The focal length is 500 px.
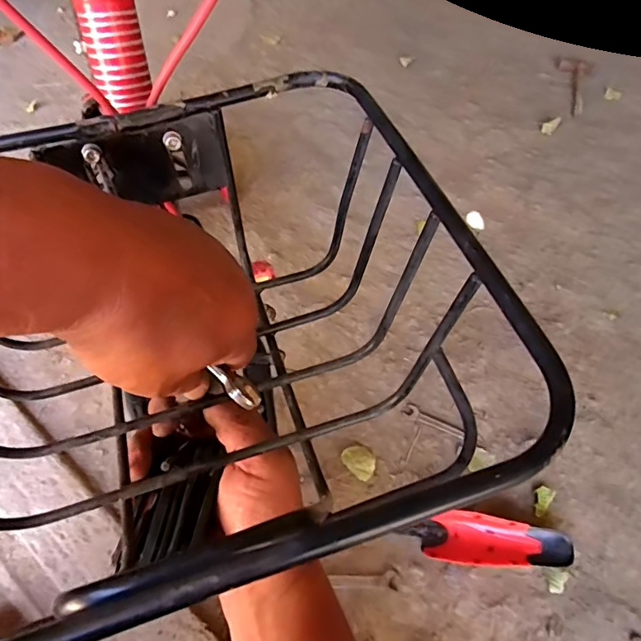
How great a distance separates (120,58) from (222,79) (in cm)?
131.7

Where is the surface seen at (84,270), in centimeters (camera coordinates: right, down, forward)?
(-7.8, -1.7, 16.7)

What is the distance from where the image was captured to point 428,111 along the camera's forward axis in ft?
4.908

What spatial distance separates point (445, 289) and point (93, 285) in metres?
1.016

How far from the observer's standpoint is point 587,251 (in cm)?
124.0

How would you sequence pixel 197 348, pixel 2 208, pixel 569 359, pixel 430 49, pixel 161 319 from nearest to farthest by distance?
pixel 2 208, pixel 161 319, pixel 197 348, pixel 569 359, pixel 430 49

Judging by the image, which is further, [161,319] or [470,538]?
[470,538]

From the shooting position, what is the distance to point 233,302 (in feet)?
0.731

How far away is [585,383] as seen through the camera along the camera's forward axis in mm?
992

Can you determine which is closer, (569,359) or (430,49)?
(569,359)

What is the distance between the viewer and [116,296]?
17.8 centimetres

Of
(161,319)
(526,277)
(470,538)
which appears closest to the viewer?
(161,319)

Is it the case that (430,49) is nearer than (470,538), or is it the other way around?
(470,538)

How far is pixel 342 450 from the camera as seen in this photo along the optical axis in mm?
913

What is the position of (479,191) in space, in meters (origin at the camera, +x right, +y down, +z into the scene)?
(0.420, -0.339, 1.327)

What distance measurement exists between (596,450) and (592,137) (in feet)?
3.327

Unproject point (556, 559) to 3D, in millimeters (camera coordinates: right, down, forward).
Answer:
(373, 377, 797)

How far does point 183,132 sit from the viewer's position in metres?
0.283

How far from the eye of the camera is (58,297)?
0.163 meters

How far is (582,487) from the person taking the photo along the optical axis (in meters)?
0.871

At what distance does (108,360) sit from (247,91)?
0.168m

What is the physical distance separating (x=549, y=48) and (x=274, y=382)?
6.088 feet

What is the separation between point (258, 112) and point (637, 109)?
1.162 m
